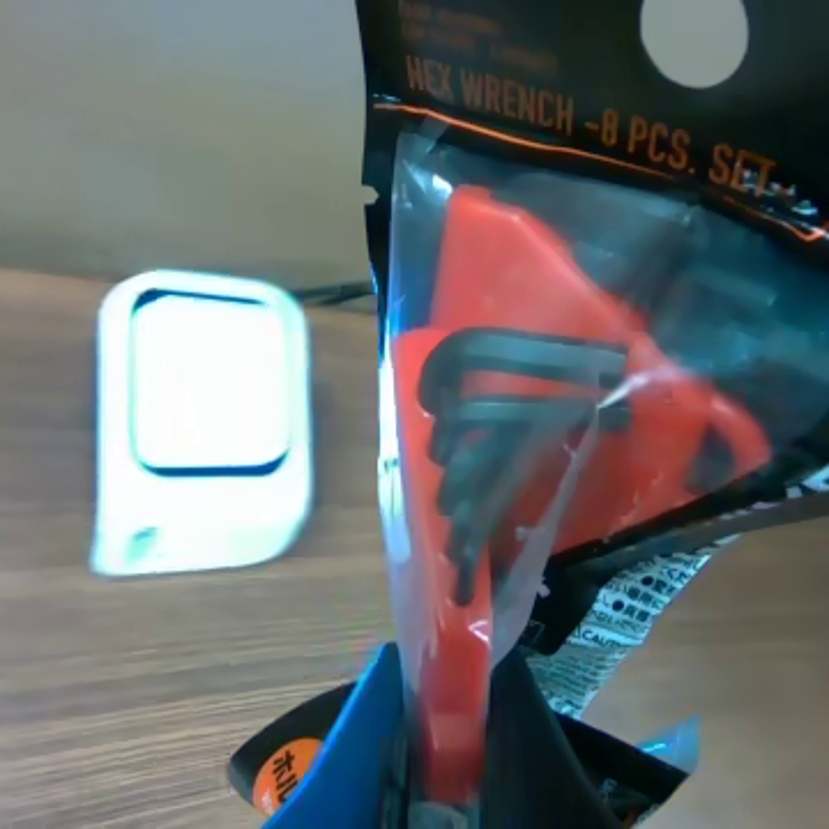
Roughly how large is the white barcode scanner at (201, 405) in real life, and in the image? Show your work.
True size ≈ 14.1 cm
Edge pixels: (201, 275), (201, 569)
Apparent size = 569 - 275 = 294 px
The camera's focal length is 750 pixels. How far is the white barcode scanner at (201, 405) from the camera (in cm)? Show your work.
Depth = focal length * true size / apparent size = 750 * 14.1 / 294 = 36.0 cm
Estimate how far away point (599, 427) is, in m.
0.105
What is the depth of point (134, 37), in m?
0.314
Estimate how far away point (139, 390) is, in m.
0.320
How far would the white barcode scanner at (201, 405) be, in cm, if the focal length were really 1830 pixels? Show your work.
Depth = focal length * true size / apparent size = 1830 * 14.1 / 294 = 87.8 cm
